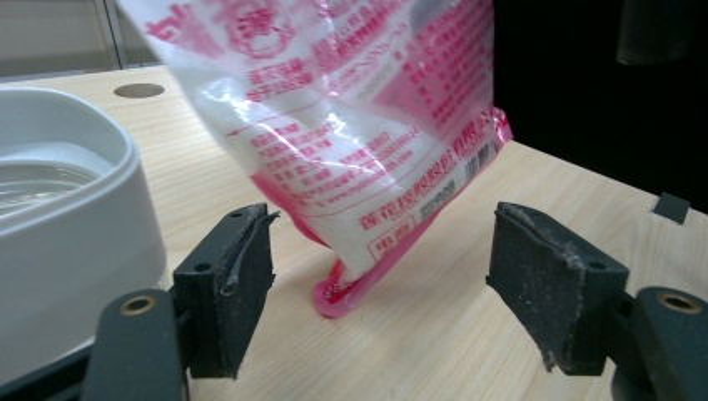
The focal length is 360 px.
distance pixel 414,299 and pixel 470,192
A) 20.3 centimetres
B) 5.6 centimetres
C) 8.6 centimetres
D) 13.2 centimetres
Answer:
D
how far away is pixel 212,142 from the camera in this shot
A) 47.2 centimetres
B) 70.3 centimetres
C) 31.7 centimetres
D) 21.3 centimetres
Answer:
C
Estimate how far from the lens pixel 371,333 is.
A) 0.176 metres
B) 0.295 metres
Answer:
A
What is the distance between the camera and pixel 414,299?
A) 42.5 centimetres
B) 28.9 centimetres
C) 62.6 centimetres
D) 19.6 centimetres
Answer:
D
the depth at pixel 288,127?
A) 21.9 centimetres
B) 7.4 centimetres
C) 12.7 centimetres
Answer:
C
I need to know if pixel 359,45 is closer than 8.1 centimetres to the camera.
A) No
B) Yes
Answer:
A
